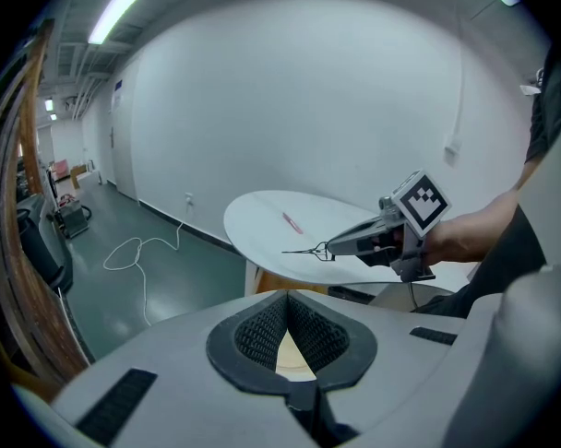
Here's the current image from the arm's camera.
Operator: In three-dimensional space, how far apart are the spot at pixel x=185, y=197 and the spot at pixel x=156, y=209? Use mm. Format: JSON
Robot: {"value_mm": 718}
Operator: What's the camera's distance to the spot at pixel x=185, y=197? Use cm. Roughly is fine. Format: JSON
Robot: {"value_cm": 117}
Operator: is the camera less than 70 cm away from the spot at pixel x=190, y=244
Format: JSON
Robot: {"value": false}
